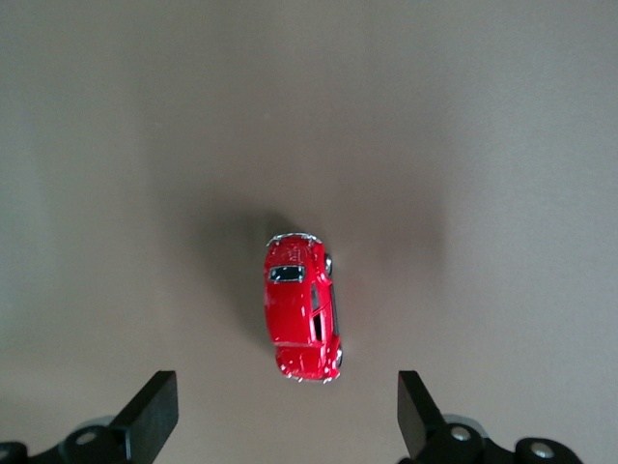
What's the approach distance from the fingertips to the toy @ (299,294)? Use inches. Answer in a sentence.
The forward offset of the toy @ (299,294) from the gripper's fingertips along the approach axis is 3.0 inches.
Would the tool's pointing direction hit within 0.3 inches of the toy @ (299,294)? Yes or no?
no
